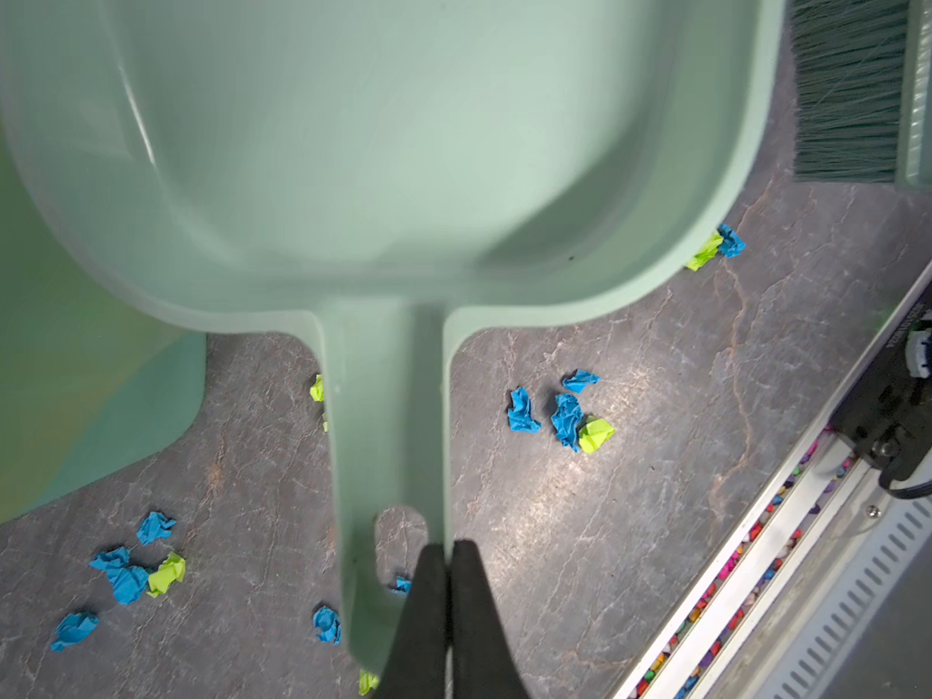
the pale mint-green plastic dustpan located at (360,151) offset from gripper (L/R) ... left by 0.8 inches
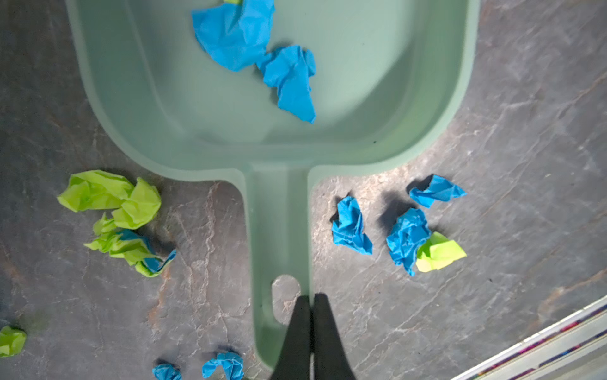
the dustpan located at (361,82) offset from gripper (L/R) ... right by 1.1 inches
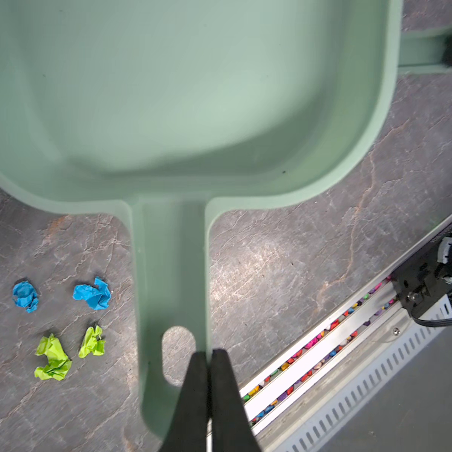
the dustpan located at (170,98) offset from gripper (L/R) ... left by 0.5 inches
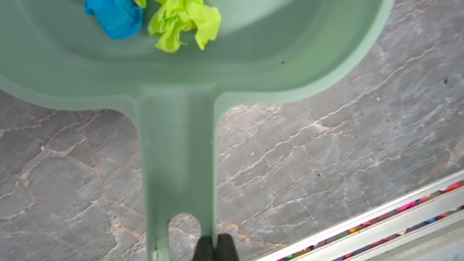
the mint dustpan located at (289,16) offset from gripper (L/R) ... right by 1.4 inches
